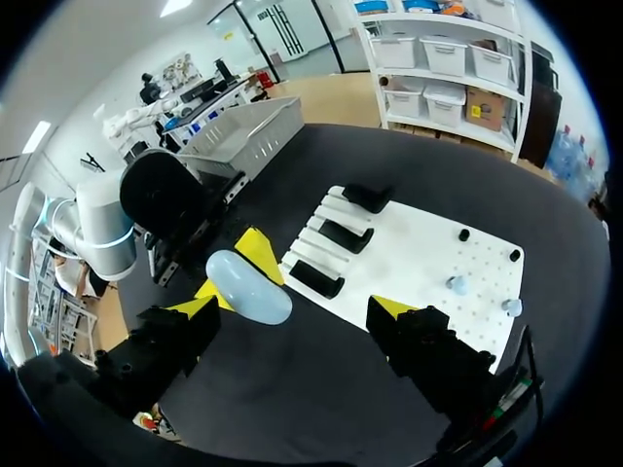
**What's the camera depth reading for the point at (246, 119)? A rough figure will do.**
58 centimeters.

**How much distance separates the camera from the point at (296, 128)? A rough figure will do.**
45 centimeters.

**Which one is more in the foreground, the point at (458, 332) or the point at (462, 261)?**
The point at (458, 332).

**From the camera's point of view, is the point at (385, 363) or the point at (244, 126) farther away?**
The point at (244, 126).

